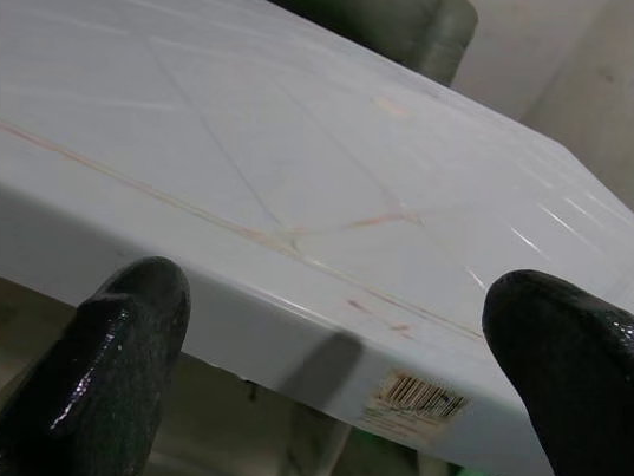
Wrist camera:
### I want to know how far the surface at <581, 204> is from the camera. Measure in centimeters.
50.7 cm

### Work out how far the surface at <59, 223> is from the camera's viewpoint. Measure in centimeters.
15.5 cm

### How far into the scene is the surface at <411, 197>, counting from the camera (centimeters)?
30.2 cm

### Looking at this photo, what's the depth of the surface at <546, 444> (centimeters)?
8.3 cm

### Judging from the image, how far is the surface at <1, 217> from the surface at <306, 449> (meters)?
0.903 m

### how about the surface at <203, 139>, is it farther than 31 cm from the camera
No

